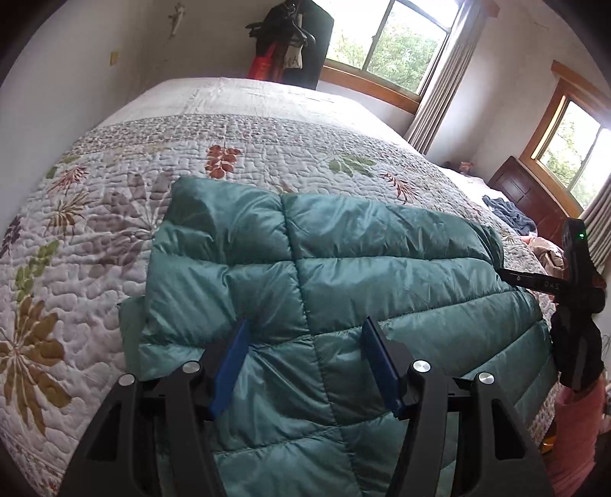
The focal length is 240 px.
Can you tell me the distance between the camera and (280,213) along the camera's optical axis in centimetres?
17.0

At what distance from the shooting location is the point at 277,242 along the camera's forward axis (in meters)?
0.15

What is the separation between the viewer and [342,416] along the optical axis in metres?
0.10

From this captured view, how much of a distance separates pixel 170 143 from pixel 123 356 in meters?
0.35

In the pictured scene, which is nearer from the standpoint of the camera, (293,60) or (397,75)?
(293,60)

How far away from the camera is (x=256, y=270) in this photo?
13.4 cm

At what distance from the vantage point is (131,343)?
0.09 meters

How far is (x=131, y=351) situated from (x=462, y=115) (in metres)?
2.95

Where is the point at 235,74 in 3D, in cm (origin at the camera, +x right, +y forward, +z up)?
(-49.9, 125.5, 134.9)

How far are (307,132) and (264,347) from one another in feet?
1.60

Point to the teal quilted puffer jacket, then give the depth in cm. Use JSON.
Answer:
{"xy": [344, 275], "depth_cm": 14.9}

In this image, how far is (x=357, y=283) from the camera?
0.480ft

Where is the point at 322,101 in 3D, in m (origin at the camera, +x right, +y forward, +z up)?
(0.071, 0.780, 0.632)

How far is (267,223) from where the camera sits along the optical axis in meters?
0.16

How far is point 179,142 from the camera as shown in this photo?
0.33 metres

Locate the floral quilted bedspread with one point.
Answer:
(96,213)

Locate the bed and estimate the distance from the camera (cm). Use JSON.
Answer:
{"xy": [267, 125], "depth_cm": 44.5}

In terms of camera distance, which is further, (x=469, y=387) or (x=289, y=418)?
(x=289, y=418)

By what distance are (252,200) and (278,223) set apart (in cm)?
2.7

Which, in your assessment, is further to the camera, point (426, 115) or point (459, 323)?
point (426, 115)
